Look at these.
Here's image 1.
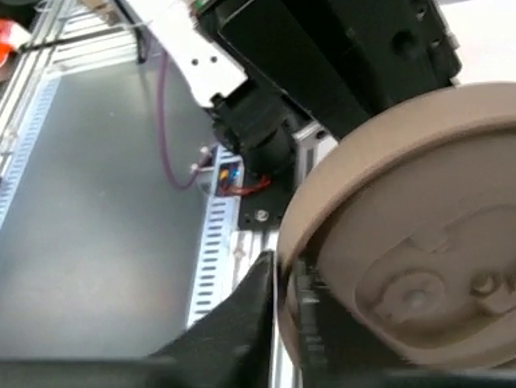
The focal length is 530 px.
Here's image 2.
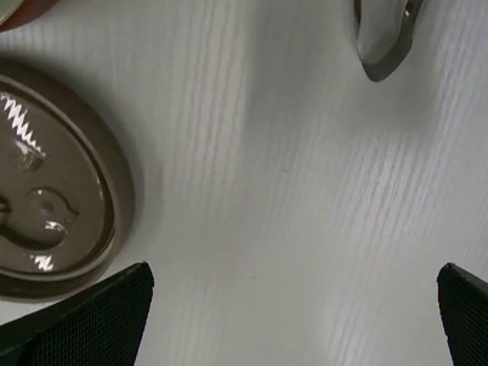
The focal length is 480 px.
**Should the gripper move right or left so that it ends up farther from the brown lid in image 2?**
right

